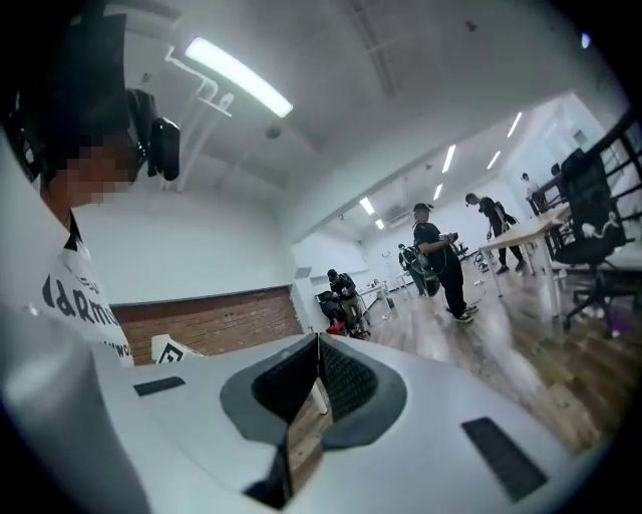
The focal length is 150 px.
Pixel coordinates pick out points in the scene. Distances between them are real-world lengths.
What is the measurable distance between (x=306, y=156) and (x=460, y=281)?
302.9cm

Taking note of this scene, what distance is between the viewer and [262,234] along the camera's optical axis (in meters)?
2.389

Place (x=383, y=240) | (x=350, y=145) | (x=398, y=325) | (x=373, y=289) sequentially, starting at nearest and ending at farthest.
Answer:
(x=350, y=145)
(x=398, y=325)
(x=373, y=289)
(x=383, y=240)

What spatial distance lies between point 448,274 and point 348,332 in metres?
1.769

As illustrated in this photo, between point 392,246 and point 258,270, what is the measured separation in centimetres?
535.5

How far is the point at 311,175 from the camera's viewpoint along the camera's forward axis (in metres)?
2.415

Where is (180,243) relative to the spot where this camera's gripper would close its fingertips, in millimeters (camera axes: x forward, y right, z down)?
(1170, -1479, -233)

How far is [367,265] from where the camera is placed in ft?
19.361

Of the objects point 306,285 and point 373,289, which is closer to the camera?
point 306,285

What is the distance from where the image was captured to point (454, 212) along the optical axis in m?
4.376

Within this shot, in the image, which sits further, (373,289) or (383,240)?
(383,240)

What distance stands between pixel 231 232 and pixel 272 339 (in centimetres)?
155.6

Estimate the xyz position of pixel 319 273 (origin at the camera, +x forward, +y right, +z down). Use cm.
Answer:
(329.9, -0.8, 29.0)

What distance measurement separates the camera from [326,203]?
2.277 metres

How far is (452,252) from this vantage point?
5.030 feet

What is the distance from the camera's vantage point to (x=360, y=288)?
486.4 centimetres

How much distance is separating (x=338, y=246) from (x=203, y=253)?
3998 mm

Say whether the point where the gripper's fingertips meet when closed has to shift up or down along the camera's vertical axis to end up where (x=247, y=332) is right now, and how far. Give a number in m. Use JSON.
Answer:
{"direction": "down", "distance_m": 0.811}

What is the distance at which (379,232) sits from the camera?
590.4cm

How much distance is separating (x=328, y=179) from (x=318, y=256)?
5.880 ft

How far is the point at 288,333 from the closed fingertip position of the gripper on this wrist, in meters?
2.278

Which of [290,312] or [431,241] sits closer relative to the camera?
[431,241]

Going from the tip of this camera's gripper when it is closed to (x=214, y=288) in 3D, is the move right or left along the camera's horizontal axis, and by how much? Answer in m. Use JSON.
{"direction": "left", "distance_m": 1.124}

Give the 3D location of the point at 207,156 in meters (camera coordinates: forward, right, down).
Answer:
(1.481, -1.470, -1.361)

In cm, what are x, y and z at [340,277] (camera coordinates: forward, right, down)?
(279.0, 38.5, 32.1)

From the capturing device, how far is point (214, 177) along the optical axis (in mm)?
1810

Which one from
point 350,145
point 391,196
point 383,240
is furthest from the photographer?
point 383,240
